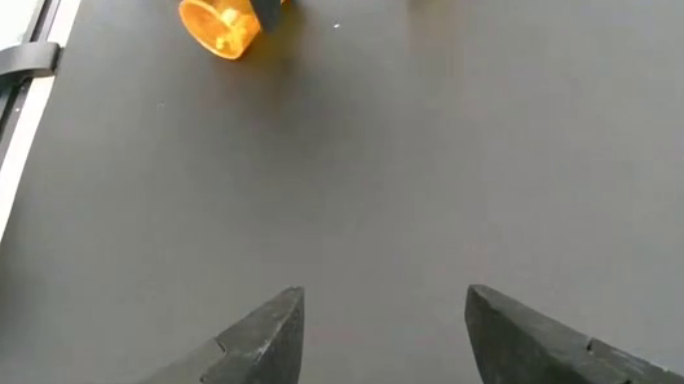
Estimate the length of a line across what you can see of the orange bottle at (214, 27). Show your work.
Actual size ≈ 4.2 cm
Edge pixels: (185, 27), (260, 27)
Size in pixels = 260 − 185 = 75 px
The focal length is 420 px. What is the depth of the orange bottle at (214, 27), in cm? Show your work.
Distance from the camera = focal length × actual size ÷ size in pixels = 420 × 4.2 ÷ 75 = 23.5 cm
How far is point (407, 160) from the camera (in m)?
0.196
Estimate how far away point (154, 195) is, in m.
0.208
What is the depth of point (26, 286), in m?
0.196
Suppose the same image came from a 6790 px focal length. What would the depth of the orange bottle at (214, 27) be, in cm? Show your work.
Distance from the camera = focal length × actual size ÷ size in pixels = 6790 × 4.2 ÷ 75 = 380.2 cm
